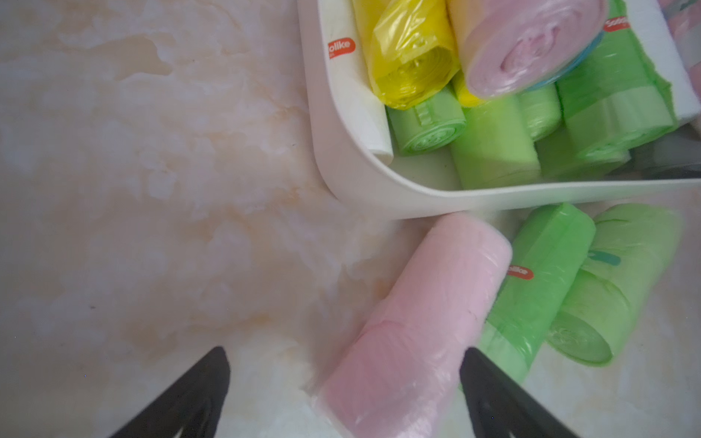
(1) Estimate depth: the spot at pixel column 354, row 249. I need it in centimeters. Reply in plain English.
Solution: About 17.0 cm.
(2) Out of the spot at pixel column 187, row 129 and the spot at pixel column 636, row 372, which is closer in? Reply in plain English.
Solution: The spot at pixel column 187, row 129 is the nearer one.
(3) Depth estimate for the spot at pixel column 125, row 419, please. I need it in centimeters. Reply in plain English.
Solution: Roughly 11.6 cm from the viewpoint.
(4) I'd like the distance from the camera to the spot at pixel column 424, row 251. I need it in centimeters. Reply in plain English.
Solution: That's 15.6 cm.
(5) Determine whether the spot at pixel column 104, row 106 is positioned at a distance of less than 32 cm from the camera. Write 1 for yes and 0 for no.
Solution: 1
